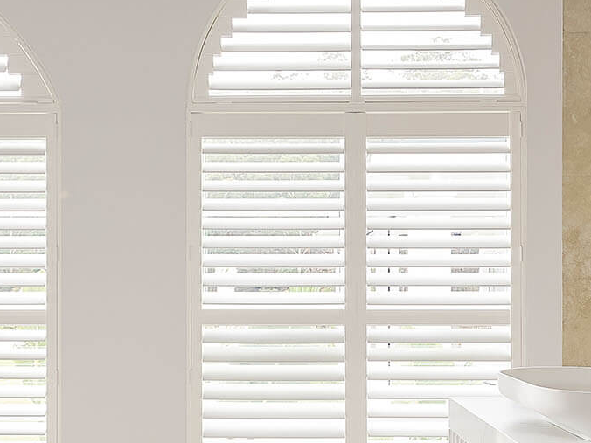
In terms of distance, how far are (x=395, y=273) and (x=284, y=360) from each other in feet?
1.76

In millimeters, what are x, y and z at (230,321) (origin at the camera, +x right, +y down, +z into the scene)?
(-250, 380, 3196)

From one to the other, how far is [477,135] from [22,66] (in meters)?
1.76

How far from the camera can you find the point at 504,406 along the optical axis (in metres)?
2.43

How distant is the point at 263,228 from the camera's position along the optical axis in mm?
3182

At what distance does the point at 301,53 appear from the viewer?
329 centimetres

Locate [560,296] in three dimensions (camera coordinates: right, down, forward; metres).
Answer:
(1.00, 0.29, 3.32)

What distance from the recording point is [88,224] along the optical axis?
126 inches

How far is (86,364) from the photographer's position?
316 centimetres

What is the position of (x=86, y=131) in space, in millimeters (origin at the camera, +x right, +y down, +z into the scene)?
(-809, -348, 3215)

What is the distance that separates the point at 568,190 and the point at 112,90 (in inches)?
70.1

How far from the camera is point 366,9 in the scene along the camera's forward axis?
3291 mm

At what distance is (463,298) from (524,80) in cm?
86

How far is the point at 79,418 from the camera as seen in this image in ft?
10.3

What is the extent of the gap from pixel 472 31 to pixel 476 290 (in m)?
0.99

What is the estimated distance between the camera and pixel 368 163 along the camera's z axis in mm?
3274

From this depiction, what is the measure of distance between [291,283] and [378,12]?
3.54 feet

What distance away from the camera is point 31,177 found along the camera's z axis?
3.20 m
